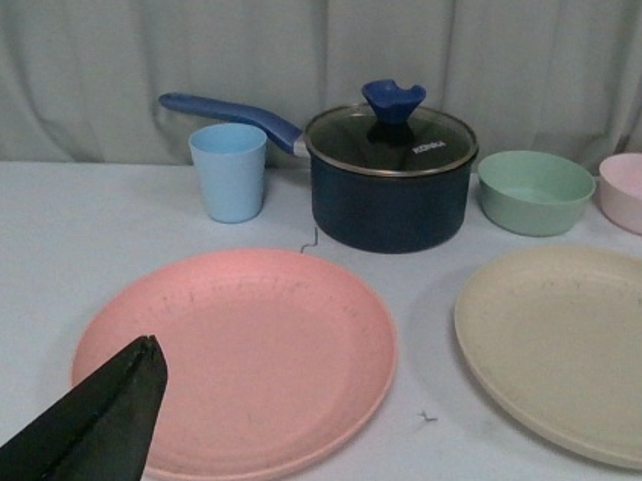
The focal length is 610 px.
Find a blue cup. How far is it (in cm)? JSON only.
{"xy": [225, 151], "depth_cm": 63.5}
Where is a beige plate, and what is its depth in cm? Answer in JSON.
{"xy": [563, 326], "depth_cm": 48.7}
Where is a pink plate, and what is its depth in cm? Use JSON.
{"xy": [276, 338], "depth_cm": 47.1}
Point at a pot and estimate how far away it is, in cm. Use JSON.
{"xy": [361, 175], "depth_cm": 53.8}
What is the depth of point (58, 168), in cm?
71.7
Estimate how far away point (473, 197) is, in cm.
68.0
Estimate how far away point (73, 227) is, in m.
0.609
